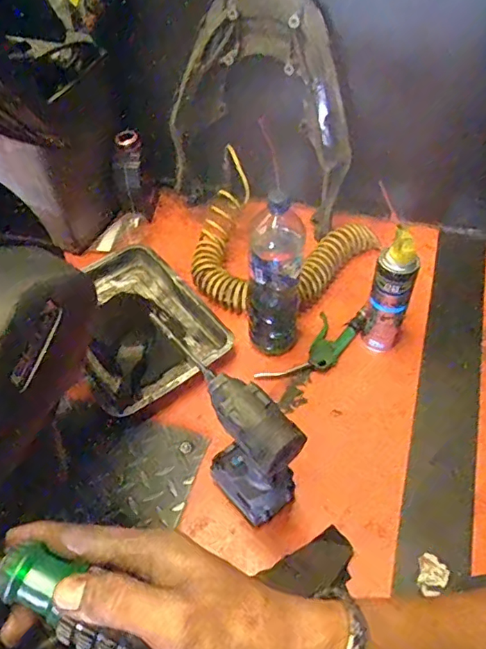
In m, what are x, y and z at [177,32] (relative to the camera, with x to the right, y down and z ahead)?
(-0.125, -0.555, 0.980)

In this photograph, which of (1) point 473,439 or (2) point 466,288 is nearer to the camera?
(1) point 473,439

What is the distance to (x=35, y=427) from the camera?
2.583 feet

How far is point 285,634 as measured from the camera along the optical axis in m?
0.250

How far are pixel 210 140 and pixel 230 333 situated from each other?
440mm

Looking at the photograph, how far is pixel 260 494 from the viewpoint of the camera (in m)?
0.691

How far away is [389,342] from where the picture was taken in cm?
89.5

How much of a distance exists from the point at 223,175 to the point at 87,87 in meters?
0.319

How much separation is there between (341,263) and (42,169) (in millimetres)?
602

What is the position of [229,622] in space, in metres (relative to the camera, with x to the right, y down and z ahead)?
(-0.006, 0.136, 0.237)

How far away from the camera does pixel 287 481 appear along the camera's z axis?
0.706 metres

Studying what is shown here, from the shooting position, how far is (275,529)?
741 mm

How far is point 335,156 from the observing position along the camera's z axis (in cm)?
98.3

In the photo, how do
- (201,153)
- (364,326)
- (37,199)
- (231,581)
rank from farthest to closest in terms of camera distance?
1. (201,153)
2. (37,199)
3. (364,326)
4. (231,581)

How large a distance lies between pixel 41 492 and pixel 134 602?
0.569 meters

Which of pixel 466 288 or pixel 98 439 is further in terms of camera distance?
pixel 466 288

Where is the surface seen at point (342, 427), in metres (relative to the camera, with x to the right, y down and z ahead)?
(0.162, 0.167, 0.845)

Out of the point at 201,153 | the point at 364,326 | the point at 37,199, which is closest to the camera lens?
the point at 364,326

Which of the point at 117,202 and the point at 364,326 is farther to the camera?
the point at 117,202

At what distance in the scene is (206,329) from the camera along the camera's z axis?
94.3cm

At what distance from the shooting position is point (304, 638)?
0.823ft

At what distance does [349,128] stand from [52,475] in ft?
2.473

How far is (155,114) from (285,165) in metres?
0.289
